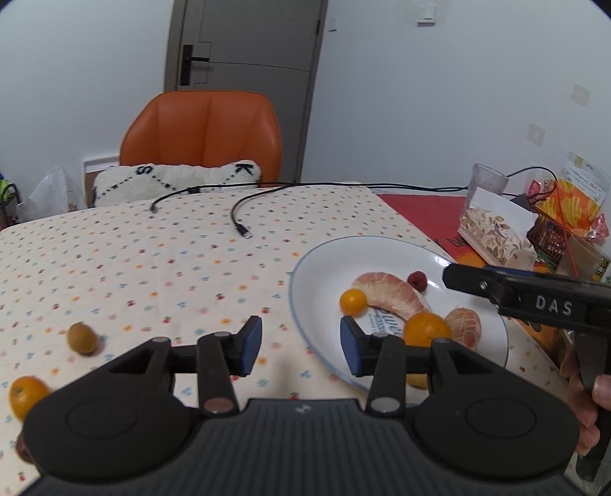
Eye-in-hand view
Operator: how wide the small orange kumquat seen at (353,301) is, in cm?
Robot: 2.5 centimeters.
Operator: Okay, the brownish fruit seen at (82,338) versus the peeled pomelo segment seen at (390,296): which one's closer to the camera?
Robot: The brownish fruit.
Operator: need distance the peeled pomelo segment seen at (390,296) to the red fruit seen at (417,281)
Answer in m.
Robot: 0.043 meters.
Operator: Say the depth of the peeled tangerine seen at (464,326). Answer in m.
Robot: 0.224 meters.
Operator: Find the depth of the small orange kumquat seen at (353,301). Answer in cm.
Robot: 24.7 centimeters.
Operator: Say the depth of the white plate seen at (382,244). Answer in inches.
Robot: 12.3 inches.
